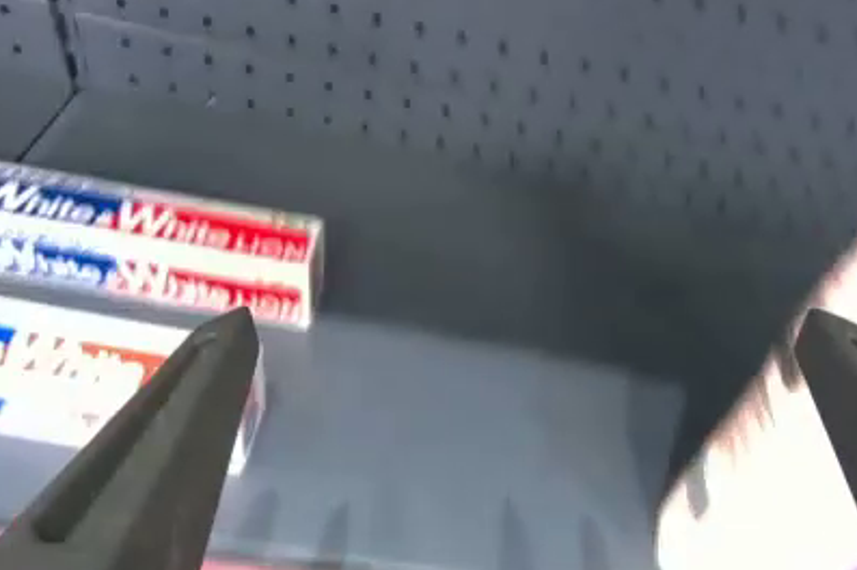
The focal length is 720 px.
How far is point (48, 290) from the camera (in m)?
0.355
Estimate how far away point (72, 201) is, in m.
0.345
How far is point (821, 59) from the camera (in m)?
0.456
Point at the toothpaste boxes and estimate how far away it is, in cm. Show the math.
Location: (91, 234)
Endpoints: (60, 284), (78, 176)
Size in the image = √((78 − 60)² + (284 − 176)²) = 109 px
Real size ≈ 5.4 cm
Depth = focal length × real size / size in the image = 720 × 5.4 / 109 = 35.7 cm
